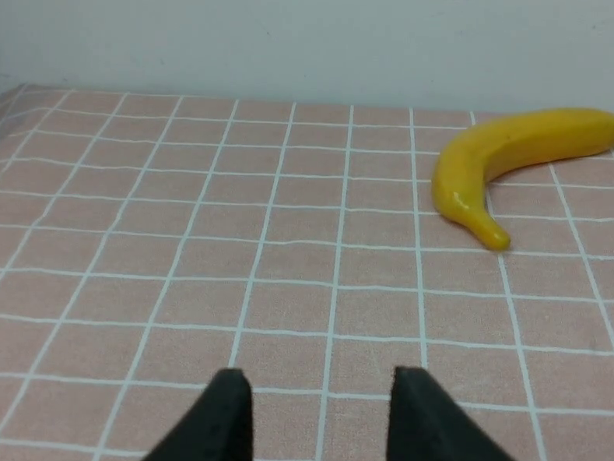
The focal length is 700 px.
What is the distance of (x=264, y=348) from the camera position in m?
0.34

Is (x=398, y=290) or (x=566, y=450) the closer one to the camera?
(x=566, y=450)

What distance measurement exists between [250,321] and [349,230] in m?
0.10

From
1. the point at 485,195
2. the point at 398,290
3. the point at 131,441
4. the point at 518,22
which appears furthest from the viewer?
the point at 518,22

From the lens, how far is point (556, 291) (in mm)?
384

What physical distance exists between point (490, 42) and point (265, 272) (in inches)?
10.84

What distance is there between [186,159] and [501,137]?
0.21m

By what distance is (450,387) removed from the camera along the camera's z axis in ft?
1.07

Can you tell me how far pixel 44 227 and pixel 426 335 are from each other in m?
0.24

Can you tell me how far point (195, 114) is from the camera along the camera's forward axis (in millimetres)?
551

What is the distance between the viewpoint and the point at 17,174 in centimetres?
47.3

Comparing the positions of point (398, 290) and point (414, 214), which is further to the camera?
point (414, 214)

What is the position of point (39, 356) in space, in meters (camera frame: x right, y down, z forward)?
(-0.129, 0.061, 0.338)

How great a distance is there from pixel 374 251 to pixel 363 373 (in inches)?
3.83

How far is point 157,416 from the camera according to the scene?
0.31 m

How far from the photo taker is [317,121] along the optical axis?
544 millimetres

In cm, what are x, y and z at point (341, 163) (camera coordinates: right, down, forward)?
(2.4, -4.7, 49.2)

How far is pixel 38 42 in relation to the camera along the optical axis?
571 millimetres

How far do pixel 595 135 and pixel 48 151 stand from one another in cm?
38.3

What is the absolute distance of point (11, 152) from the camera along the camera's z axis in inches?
19.53

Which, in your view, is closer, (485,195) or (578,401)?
(578,401)

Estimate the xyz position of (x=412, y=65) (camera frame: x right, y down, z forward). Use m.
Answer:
(0.083, -0.130, 0.556)

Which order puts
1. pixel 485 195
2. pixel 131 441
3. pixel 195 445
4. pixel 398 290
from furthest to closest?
pixel 485 195 > pixel 398 290 > pixel 131 441 > pixel 195 445
